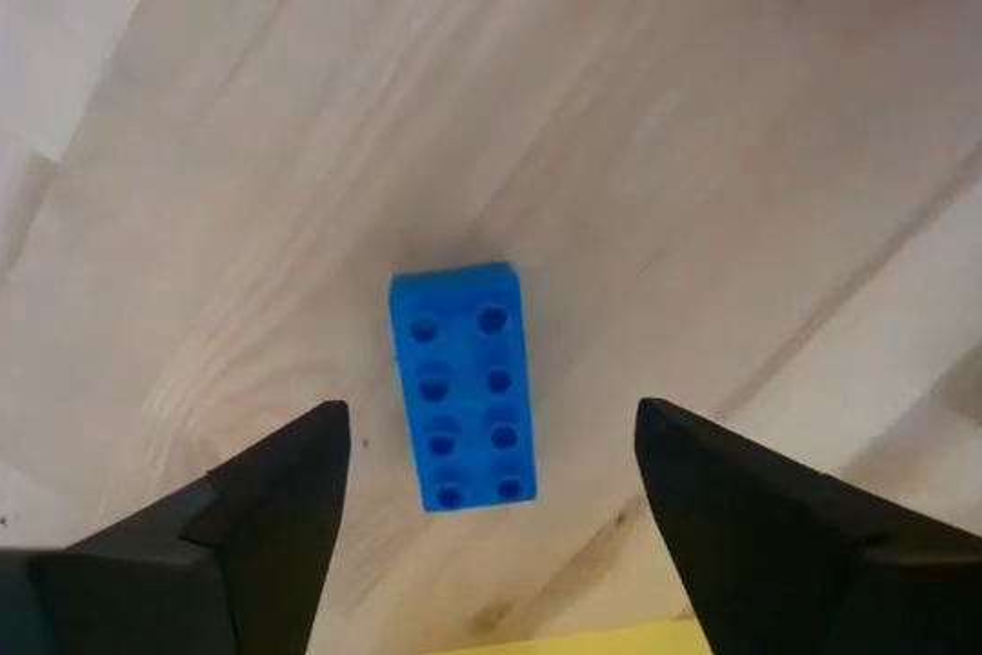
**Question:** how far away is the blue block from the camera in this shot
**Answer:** 14.4 centimetres

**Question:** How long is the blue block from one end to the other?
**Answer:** 6.4 centimetres

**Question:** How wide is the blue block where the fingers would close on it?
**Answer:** 3.1 centimetres

